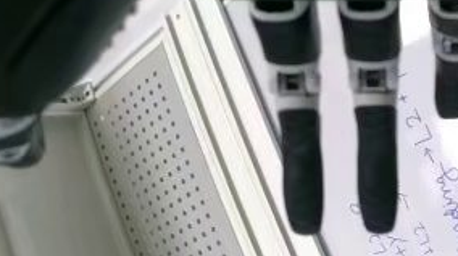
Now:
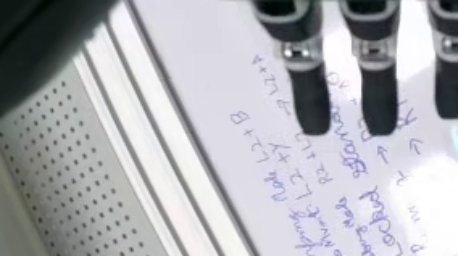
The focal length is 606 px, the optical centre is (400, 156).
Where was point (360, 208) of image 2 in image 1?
out of view
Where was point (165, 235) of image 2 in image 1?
out of view
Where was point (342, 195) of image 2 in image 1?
out of view
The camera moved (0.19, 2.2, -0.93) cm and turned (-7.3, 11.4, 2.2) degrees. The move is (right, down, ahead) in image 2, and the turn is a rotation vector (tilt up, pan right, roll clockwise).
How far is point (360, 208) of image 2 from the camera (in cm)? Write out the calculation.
Same point in image 1: out of view, so can't triangulate
Depth ≈ 67.0 cm
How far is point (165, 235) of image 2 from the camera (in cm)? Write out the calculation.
Same point in image 1: out of view, so can't triangulate
Depth ≈ 71.0 cm
